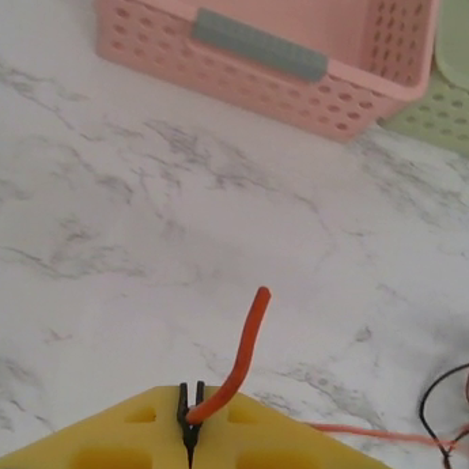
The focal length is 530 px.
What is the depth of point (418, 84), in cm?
31.6
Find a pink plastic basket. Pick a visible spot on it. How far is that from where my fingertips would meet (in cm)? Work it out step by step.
Where the fingertips would meet: at (192, 420), depth ≈ 9.5 cm
Pink plastic basket: at (302, 27), depth ≈ 41.0 cm
Forward = object depth - fingertip depth = 41.0 - 9.5 = 31.5 cm
Right of the fingertips ≈ 8.9 cm
Down from the fingertips ≈ -20.6 cm
Straight-line distance = sqrt(forward^2 + right^2 + down^2) = sqrt(31.5^2 + 8.9^2 + (-20.6)^2) = 38.7 cm
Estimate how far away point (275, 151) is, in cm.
37.6
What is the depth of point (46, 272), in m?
0.313
